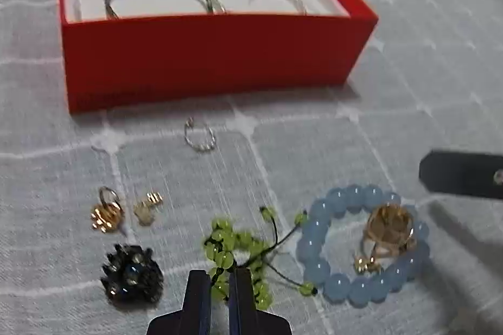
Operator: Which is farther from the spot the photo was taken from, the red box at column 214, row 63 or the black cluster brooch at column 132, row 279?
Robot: The red box sits farther back.
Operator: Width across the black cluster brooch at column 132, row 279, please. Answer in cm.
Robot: Just about 2.4 cm.
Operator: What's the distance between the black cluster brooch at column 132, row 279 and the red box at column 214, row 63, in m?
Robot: About 0.118 m, straight-line.
